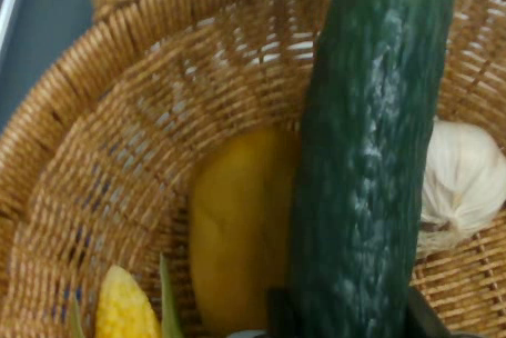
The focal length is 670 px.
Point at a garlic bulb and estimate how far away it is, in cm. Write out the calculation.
Location: (468, 171)
Opposite edges: (459, 242), (474, 126)
Apparent span = sqrt((474 - 459)^2 + (242 - 126)^2) = 117 px
True span ≈ 4.4 cm
Depth = focal length * true span / apparent span = 670 * 4.4 / 117 = 25.2 cm
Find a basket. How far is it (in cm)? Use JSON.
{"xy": [194, 58], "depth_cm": 26.8}
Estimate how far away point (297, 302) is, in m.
0.16
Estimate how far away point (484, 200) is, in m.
0.25
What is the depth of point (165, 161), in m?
0.28
